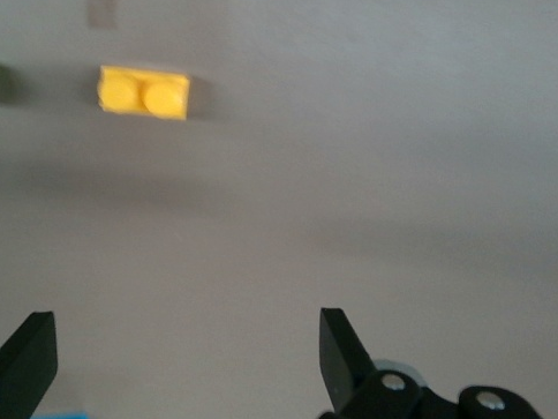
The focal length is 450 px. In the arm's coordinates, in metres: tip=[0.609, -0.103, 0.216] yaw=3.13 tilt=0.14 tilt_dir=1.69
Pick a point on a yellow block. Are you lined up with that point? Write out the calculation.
Yellow block: at (144, 94)
Where the gripper would land: (200, 161)
Error right in the picture ≈ -0.038 m
Error up in the picture ≈ 0.064 m
Picture right, in the arm's axes = (cos(yaw), sin(yaw)) = (cos(3.13), sin(3.13)) = (-1.000, 0.012)
Picture up, in the arm's axes = (-sin(yaw), cos(yaw)) = (-0.012, -1.000)
Move = error right × picture right + error up × picture up = -0.038 × (-1.000, 0.012) + 0.064 × (-0.012, -1.000) = (0.037, -0.064) m
Goal = tip + move = (0.609, -0.103) + (0.037, -0.064) = (0.646, -0.167) m
Length of the move = √(0.037² + (-0.064)²) = 0.074 m
Lined up (within 0.02 m)? 0.074 ≥ 0.02, so no
